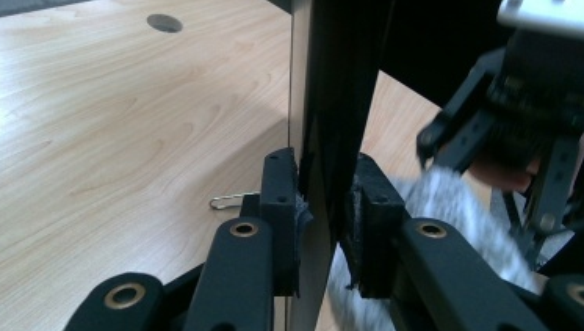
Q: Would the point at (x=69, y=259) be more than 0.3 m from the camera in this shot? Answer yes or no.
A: No.
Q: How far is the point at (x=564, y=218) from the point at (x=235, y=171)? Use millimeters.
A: 262
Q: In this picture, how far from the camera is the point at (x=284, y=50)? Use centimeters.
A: 54.8
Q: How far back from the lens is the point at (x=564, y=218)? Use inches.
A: 6.2
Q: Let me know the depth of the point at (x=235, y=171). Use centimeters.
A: 34.5
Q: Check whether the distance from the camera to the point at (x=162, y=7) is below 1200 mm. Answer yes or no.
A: Yes.
